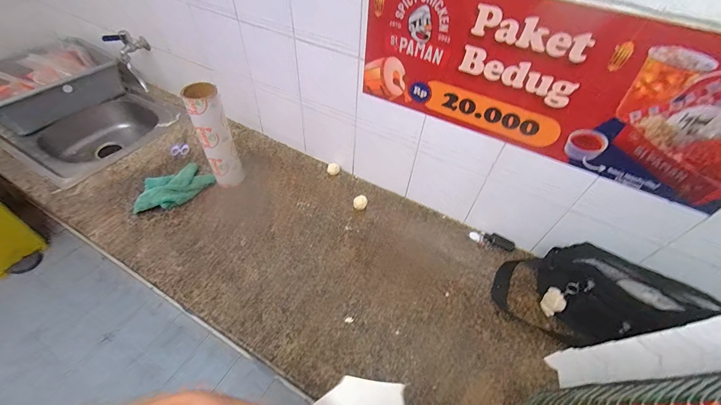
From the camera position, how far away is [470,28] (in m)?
0.60

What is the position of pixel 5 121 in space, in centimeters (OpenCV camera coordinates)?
(-129.4, -29.6, 110.4)

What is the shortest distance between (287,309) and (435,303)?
36.9 centimetres

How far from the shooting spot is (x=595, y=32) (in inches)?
20.02

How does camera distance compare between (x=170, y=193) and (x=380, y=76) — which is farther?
(x=170, y=193)

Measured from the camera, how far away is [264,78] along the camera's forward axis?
105.5 centimetres

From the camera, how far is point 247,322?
717 millimetres

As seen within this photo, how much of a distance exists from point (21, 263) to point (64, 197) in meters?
1.25

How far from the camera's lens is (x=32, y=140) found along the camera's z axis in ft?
3.86

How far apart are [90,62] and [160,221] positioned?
31.77 inches

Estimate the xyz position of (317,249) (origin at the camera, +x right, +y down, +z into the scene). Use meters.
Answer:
(-0.121, 0.132, 0.856)

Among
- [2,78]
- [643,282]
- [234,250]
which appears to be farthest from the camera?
[2,78]

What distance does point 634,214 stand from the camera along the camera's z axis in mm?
659

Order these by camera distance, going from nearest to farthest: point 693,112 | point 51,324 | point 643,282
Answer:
point 693,112 < point 643,282 < point 51,324

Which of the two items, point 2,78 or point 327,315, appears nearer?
point 327,315

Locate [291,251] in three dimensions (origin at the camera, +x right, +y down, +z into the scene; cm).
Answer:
(-19.2, 13.6, 84.4)

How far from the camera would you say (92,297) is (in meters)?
1.67

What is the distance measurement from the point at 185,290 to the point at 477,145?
2.678 ft

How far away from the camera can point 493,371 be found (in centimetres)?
67.8

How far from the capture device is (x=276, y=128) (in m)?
1.22

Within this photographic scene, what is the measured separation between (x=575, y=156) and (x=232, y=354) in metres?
1.65

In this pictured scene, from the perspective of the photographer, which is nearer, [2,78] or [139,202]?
[139,202]

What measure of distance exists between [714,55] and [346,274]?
0.79 m
